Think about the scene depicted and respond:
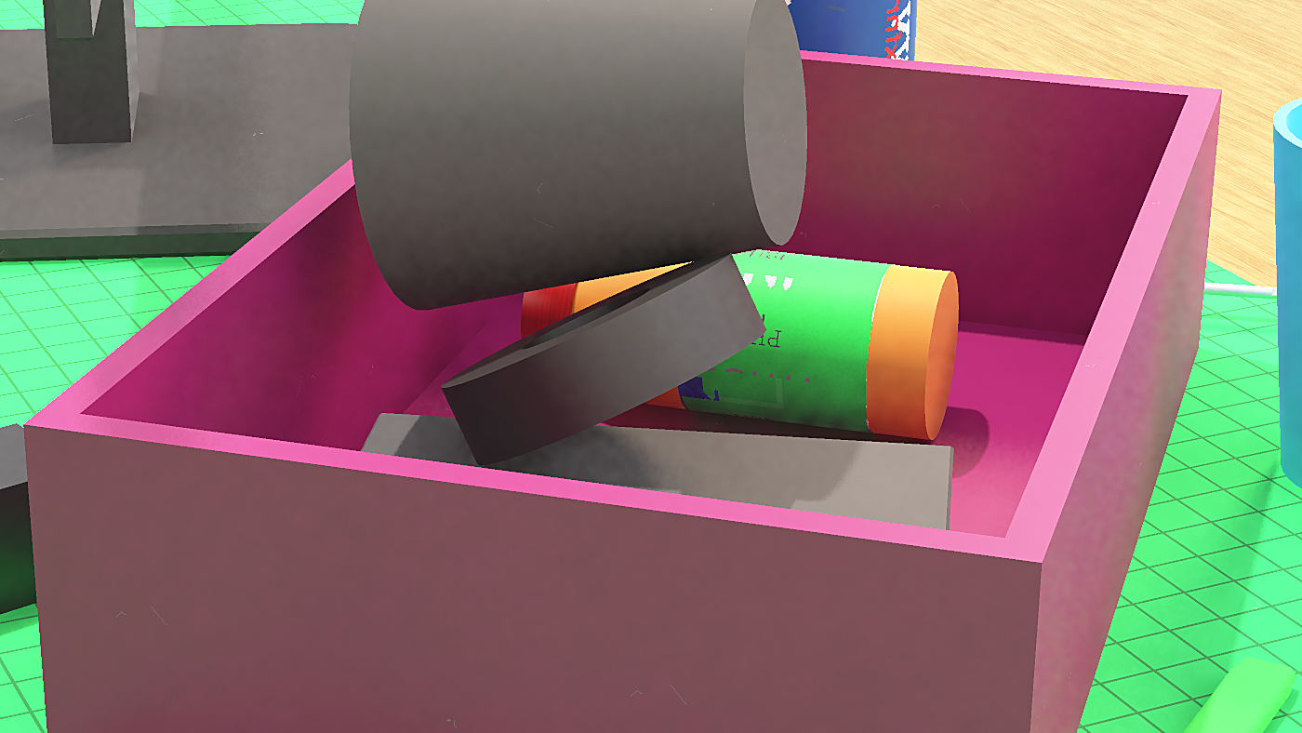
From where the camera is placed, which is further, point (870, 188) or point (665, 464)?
point (870, 188)

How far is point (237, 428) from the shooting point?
652 millimetres

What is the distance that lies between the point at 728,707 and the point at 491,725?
0.05 m

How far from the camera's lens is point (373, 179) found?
2.153 feet

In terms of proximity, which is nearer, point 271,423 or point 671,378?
point 671,378

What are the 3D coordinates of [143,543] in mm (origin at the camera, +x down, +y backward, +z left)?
(35, -572, 99)

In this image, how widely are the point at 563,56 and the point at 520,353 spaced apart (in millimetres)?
68

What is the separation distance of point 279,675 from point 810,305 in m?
0.21

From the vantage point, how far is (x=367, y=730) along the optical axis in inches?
22.56

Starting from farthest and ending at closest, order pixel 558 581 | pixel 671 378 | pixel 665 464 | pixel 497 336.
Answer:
pixel 497 336 > pixel 665 464 > pixel 671 378 > pixel 558 581

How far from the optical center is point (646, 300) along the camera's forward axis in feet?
2.04

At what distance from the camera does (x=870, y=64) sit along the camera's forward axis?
2.633ft

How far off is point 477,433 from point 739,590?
4.61 inches

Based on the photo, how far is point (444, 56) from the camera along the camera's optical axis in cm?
65.4

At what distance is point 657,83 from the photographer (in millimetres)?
645

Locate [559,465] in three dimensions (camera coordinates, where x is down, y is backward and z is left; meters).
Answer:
(0.023, -0.663, 0.021)

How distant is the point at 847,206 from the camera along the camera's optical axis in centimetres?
81.9
